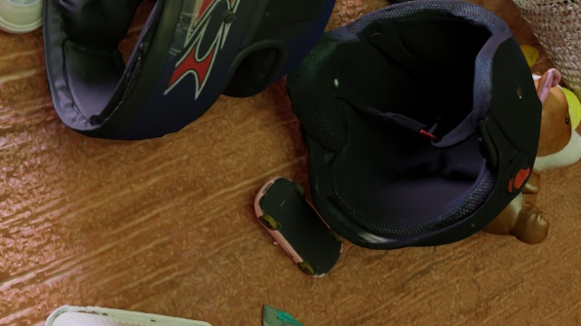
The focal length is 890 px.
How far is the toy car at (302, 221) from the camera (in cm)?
93.4
